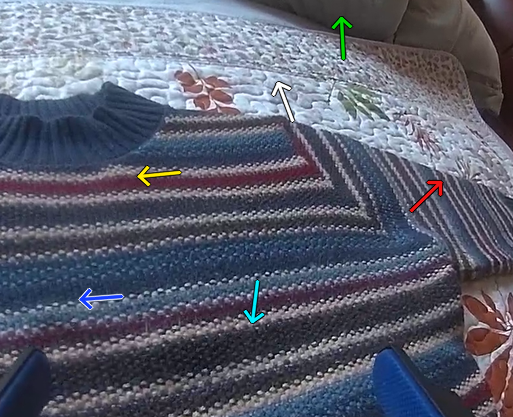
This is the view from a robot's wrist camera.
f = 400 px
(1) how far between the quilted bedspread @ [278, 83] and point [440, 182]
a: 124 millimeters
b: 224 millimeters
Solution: b
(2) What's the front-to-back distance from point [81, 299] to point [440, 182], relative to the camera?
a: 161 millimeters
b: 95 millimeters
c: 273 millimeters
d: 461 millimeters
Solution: c
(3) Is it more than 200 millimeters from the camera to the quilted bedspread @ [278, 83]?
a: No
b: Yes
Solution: b
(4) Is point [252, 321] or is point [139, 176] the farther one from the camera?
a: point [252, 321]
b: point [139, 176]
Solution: b
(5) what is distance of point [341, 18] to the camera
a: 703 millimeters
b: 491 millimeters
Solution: a
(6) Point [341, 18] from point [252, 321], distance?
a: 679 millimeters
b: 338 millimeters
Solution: a
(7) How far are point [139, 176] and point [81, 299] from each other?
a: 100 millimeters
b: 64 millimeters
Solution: a
